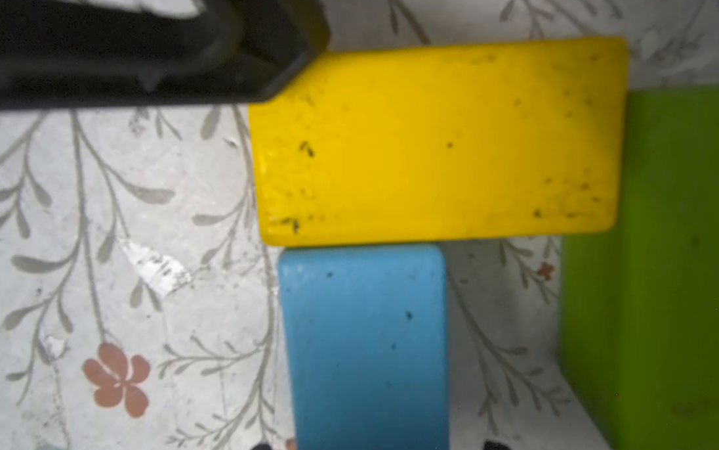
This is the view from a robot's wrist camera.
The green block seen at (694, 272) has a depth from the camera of 68 millimeters.
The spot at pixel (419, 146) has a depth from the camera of 68 millimeters.
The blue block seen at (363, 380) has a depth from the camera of 77 millimeters.
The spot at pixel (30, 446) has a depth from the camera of 121 millimeters.
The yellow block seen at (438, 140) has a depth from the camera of 68 millimeters.
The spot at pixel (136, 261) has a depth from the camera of 107 millimeters.
